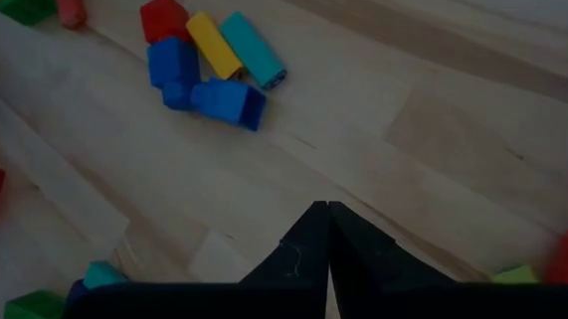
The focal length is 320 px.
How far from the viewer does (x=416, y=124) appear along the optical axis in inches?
9.04

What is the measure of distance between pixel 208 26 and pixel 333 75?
12.3 centimetres

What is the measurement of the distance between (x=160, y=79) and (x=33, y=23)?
0.26 metres

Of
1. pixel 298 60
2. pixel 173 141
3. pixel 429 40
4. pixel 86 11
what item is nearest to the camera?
pixel 429 40

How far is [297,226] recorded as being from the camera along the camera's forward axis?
3.31 inches

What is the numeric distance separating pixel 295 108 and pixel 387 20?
9.9cm

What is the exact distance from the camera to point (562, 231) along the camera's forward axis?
0.624 feet

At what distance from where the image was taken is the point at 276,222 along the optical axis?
0.858 feet

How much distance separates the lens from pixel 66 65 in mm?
380

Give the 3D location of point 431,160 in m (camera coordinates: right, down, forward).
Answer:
(0.104, 0.001, 0.223)

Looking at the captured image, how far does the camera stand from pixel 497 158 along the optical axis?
208 mm

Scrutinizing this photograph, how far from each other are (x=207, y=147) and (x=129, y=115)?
4.03 inches

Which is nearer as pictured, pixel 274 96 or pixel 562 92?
pixel 562 92

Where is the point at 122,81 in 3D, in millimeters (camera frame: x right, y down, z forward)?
(-168, -81, 343)

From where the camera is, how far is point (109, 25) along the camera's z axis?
1.183 ft

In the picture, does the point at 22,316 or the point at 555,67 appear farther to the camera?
the point at 22,316

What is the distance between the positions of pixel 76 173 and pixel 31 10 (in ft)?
0.69

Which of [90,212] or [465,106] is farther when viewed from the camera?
[90,212]

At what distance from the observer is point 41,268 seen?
1.169ft

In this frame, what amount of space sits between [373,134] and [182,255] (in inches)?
7.70

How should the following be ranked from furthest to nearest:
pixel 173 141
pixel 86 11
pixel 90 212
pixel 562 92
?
pixel 86 11 > pixel 90 212 > pixel 173 141 > pixel 562 92

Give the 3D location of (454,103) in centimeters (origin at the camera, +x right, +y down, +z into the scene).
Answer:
(12.0, -3.9, 22.2)

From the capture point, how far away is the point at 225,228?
0.28 metres
